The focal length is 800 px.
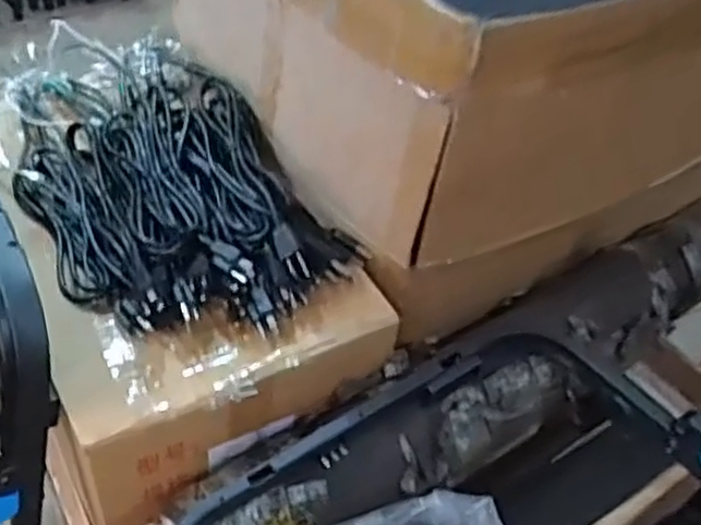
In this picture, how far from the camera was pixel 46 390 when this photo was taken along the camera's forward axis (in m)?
0.665

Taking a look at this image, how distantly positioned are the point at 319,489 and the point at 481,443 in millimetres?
197

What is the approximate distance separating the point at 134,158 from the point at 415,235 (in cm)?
33.1

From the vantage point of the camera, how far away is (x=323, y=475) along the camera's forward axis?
754 millimetres

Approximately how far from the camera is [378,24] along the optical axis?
738mm

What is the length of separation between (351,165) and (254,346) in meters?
0.223

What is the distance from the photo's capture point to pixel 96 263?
2.670ft

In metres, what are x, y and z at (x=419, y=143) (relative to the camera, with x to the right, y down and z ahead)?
(0.059, -0.109, 0.776)

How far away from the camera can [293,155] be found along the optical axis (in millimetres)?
931

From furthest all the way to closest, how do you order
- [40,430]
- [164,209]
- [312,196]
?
[312,196], [164,209], [40,430]

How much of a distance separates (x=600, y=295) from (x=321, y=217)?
348 mm

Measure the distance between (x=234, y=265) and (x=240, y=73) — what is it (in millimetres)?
312

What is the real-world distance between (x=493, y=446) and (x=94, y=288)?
456mm

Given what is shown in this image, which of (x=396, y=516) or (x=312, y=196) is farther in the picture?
(x=312, y=196)

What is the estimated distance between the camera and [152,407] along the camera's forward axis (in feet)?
2.304

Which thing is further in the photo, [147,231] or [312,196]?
[312,196]

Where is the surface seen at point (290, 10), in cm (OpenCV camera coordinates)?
(-6.6, -25.7, 84.9)

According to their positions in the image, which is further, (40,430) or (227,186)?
(227,186)

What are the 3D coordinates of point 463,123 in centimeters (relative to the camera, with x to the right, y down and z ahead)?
(9.5, -12.1, 74.4)

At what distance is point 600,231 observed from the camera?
1.052m

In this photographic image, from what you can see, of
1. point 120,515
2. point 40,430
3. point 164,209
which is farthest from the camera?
point 164,209

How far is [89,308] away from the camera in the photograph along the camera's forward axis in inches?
31.42

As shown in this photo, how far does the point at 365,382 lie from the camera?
2.729ft
